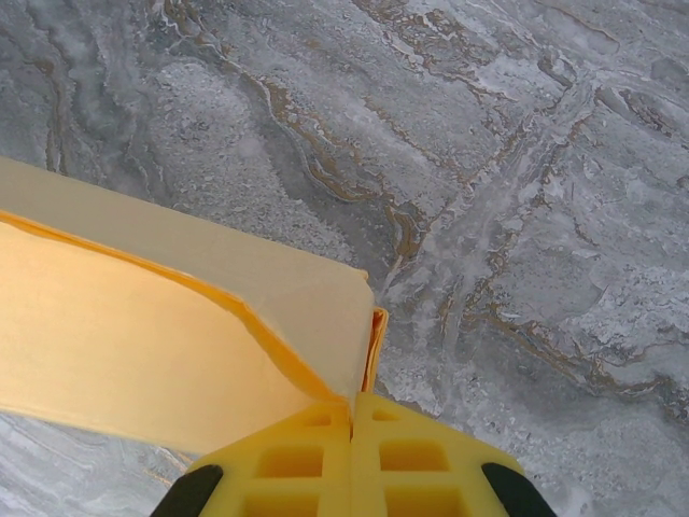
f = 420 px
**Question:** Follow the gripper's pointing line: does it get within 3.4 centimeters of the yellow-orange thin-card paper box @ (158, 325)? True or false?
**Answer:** false

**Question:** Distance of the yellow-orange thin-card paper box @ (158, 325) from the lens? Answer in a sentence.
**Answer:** The yellow-orange thin-card paper box @ (158, 325) sits about 9 centimeters away.

